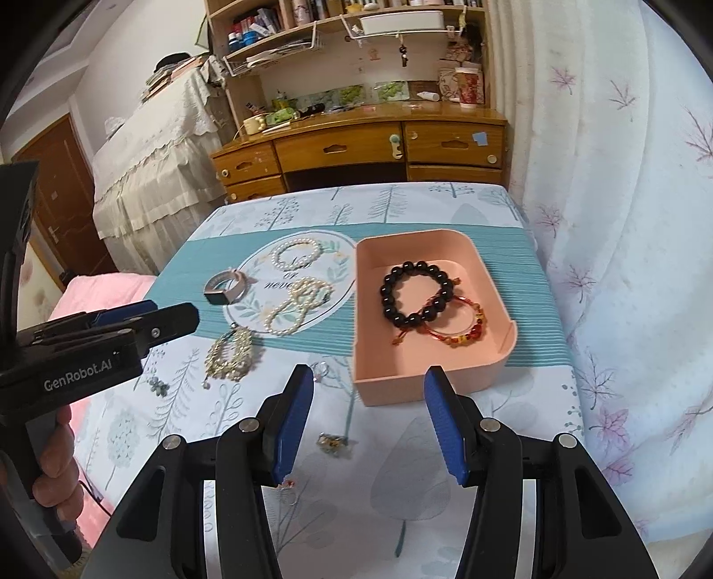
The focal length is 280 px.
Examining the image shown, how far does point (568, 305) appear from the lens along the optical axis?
466 millimetres

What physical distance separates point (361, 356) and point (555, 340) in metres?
0.195

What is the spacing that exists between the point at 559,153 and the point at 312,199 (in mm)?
534

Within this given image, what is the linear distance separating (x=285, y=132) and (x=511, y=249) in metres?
0.914

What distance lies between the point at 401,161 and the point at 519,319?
31.04 inches

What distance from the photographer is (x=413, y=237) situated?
303 millimetres

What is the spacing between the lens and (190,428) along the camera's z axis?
22.5cm

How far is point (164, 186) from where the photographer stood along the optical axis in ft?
3.162

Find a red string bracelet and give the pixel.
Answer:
(459, 330)

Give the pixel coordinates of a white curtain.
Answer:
(624, 201)

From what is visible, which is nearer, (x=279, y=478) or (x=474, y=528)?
(x=474, y=528)

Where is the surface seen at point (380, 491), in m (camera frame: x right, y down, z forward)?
(0.009, 0.141, 0.174)

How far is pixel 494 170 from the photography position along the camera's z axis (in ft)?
2.570

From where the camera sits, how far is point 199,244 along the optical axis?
484mm

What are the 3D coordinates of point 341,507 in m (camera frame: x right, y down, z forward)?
(-0.021, 0.154, 0.169)

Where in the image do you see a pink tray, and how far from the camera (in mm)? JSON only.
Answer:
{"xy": [501, 307], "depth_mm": 214}

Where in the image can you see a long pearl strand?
(299, 305)

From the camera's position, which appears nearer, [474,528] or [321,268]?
[474,528]

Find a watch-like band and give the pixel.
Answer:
(225, 287)

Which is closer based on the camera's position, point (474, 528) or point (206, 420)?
point (474, 528)

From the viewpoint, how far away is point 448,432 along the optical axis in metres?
0.082

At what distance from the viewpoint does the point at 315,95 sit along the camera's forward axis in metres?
1.114

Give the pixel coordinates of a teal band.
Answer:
(508, 250)
